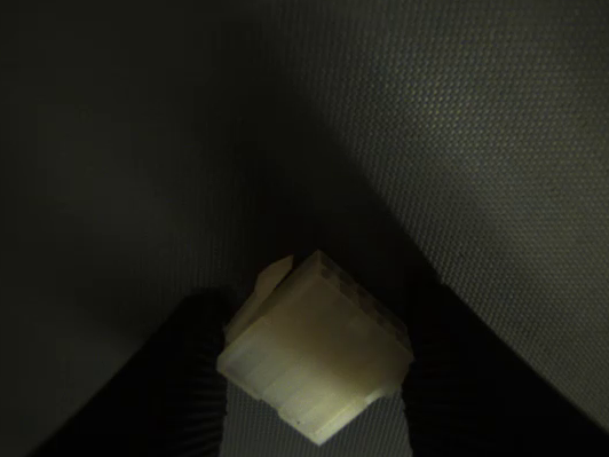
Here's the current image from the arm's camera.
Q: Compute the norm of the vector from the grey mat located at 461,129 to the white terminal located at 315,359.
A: Around 46 mm.
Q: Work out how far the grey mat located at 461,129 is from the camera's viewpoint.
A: 118 mm or so.
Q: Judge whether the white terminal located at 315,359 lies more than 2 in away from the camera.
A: Yes.
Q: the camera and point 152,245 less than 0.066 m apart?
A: No.
